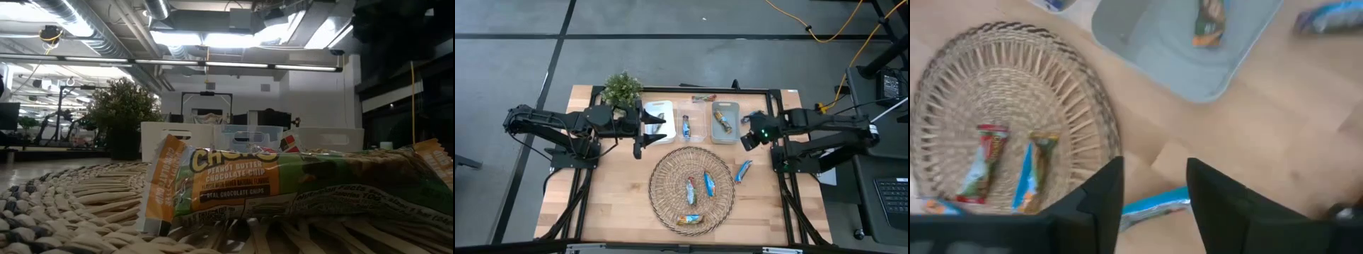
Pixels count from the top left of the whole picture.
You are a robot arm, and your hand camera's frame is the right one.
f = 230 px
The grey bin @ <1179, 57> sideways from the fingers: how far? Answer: Something like 3.8 centimeters right.
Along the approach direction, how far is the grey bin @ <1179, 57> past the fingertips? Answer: Roughly 17.6 centimeters.
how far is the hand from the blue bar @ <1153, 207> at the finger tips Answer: 15.8 centimeters away.
